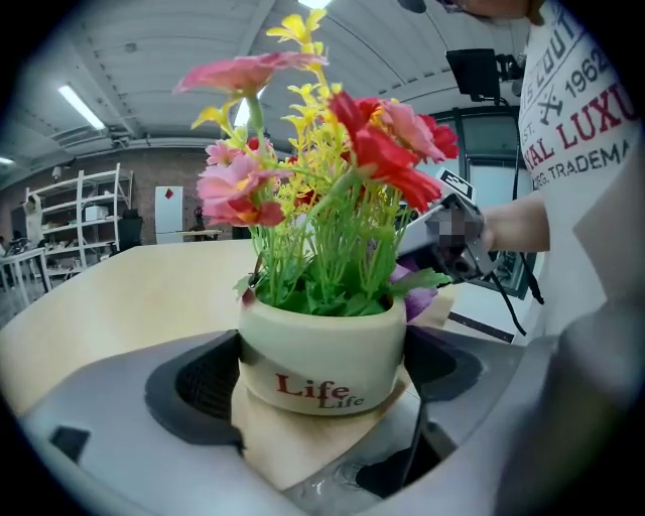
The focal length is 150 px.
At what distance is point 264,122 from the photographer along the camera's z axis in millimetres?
2329

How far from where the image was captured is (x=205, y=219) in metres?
2.859

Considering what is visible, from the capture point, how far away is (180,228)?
2183 mm

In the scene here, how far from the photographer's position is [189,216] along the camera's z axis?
2641mm

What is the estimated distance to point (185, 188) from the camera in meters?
2.465
